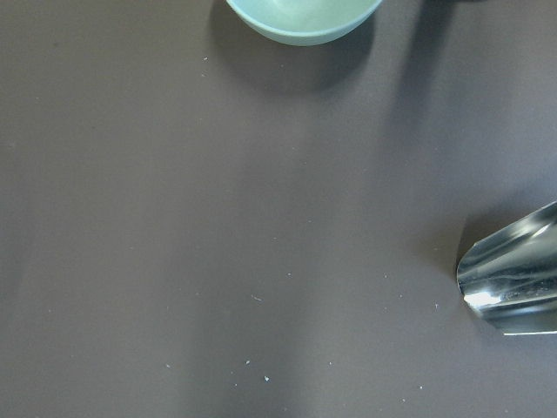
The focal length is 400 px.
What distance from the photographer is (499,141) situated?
0.313 meters

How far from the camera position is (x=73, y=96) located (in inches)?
13.40

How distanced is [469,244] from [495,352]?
0.084 meters

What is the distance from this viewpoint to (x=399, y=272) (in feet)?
1.029

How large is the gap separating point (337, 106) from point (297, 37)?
63mm

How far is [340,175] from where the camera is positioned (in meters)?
0.320

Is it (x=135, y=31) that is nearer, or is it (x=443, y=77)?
(x=443, y=77)

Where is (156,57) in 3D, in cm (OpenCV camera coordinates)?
(-10.3, -12.5, 33.6)

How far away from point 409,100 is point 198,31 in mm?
182

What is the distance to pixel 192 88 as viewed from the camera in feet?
1.092

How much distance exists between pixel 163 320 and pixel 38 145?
0.595ft

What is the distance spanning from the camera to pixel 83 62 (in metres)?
0.341

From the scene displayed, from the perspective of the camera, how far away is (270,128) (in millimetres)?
327

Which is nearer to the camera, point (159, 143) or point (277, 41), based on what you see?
point (277, 41)

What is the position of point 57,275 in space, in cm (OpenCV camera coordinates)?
(-18.4, 5.6, 33.4)

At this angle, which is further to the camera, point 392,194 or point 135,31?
point 135,31

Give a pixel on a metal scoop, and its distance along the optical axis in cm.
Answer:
(513, 282), 29.0 cm

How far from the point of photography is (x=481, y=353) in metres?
0.306
